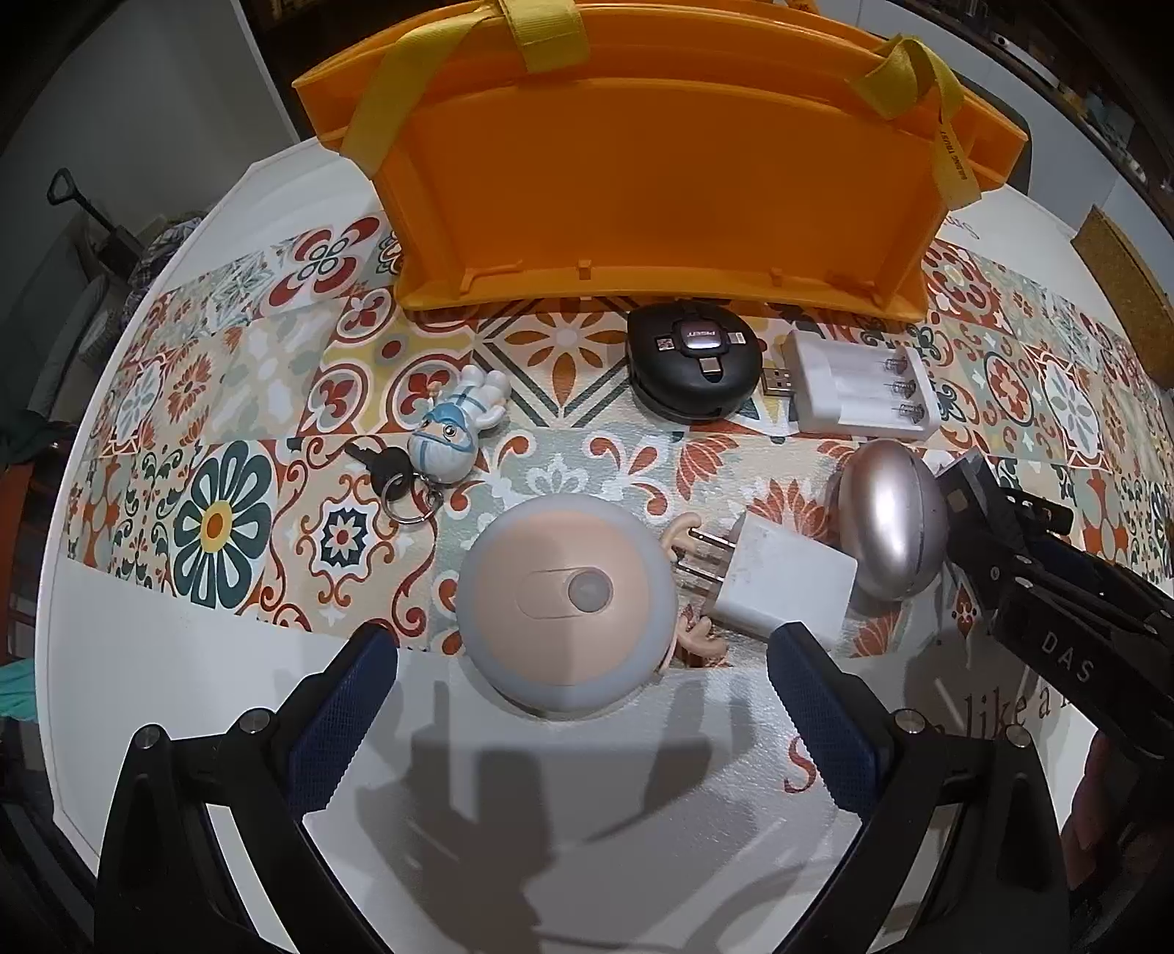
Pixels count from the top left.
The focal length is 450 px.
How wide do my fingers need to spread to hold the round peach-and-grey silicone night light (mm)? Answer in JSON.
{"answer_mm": 68}
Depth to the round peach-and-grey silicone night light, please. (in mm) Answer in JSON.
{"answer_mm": 128}
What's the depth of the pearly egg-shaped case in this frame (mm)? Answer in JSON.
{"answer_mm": 132}
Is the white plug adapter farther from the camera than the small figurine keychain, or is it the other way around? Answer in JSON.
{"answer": "small figurine keychain"}
